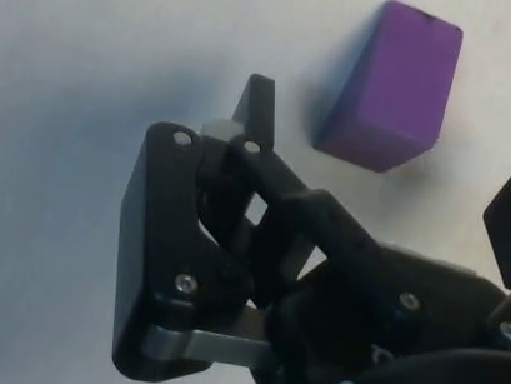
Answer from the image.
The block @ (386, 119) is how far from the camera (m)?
0.240 m.

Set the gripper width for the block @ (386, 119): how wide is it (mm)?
34 mm.

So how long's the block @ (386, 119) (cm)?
5.7 cm.

